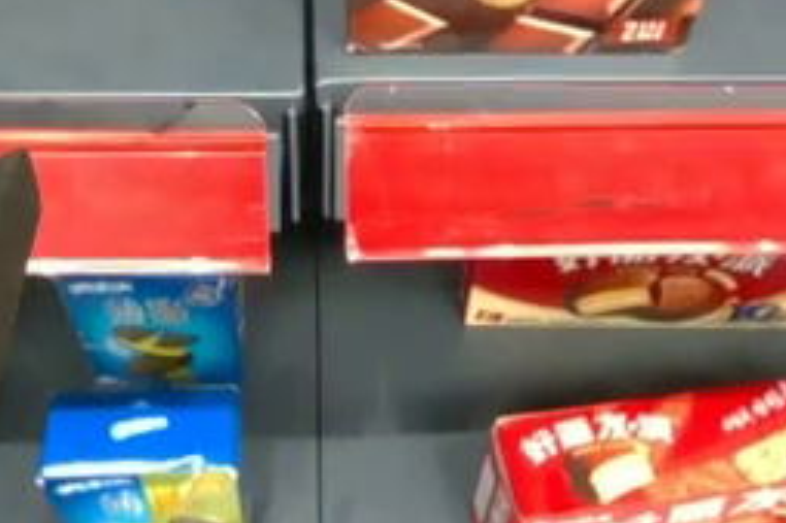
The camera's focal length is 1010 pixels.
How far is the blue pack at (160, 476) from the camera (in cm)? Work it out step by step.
Actual span ≈ 9.8 cm
Opposite edges: (38, 481), (236, 473)
Apparent span = sqrt((236 - 38)^2 + (481 - 473)^2) = 198 px
Depth = focal length * actual span / apparent span = 1010 * 9.8 / 198 = 50.0 cm
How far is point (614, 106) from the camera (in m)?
0.257
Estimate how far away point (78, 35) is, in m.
0.271
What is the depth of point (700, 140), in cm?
26.1
